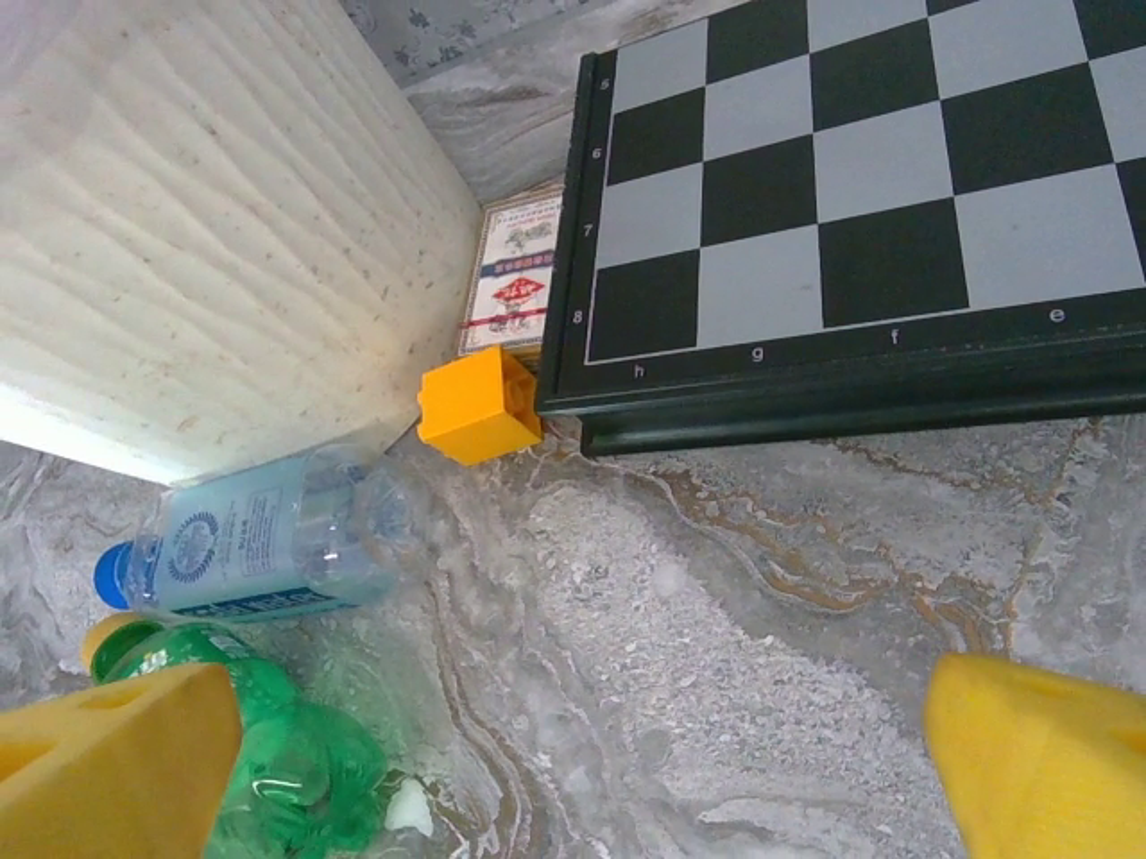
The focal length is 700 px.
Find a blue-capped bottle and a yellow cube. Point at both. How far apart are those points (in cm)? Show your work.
Blue-capped bottle: at (319, 528), depth: about 25.2 cm
Yellow cube: at (475, 401), depth: about 27.4 cm
Offset across the image: about 7.1 cm
Depth offset = 27.4 - 25.2 = 2.2 cm
Distance = sqrt(offset across the image^2 + depth offset^2) = sqrt(7.1^2 + 2.2^2) = 7.4 cm
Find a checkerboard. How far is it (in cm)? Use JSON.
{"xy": [810, 179], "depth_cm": 23.5}
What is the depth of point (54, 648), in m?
0.38
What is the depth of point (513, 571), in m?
0.27
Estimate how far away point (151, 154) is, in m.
0.20
